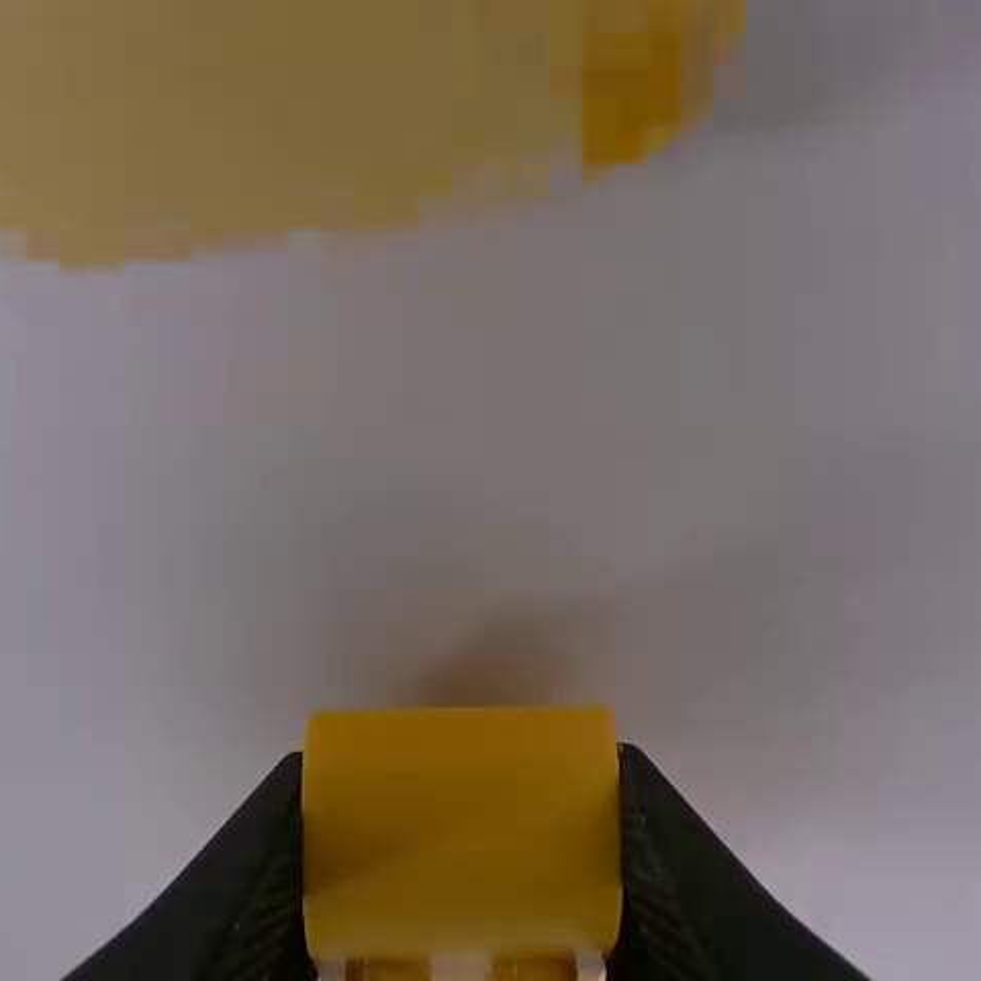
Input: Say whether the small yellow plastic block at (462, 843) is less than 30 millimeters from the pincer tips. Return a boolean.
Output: true
